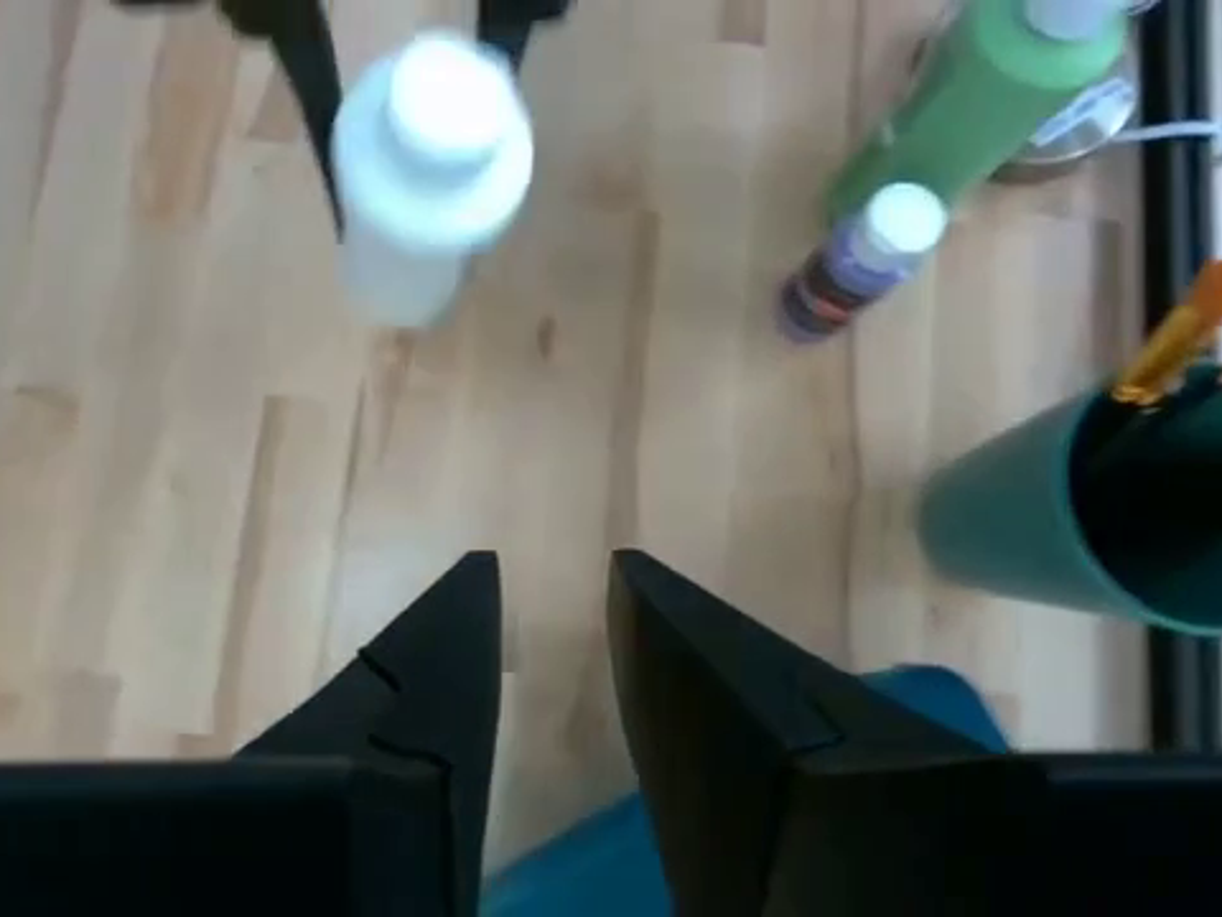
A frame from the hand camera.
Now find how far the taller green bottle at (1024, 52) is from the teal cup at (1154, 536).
17.6 cm
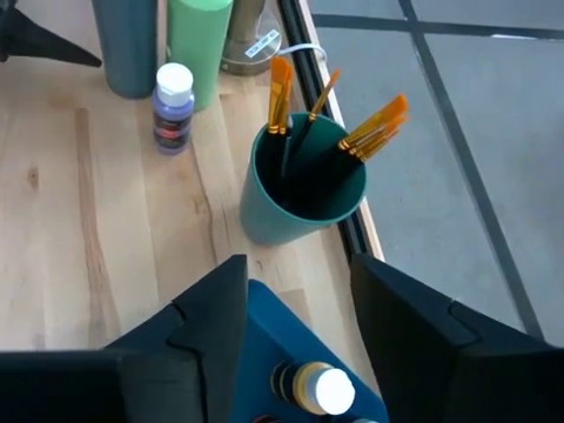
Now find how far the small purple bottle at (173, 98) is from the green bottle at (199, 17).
6.2 cm
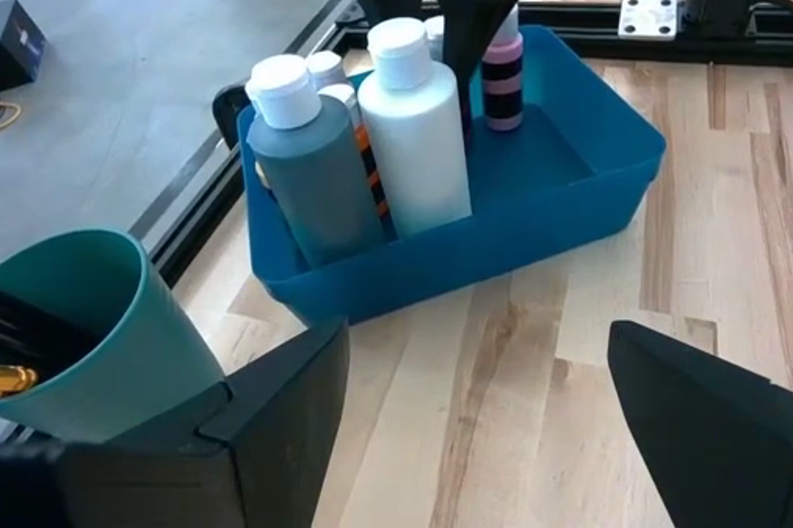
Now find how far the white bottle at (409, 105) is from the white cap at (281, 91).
5.8 cm
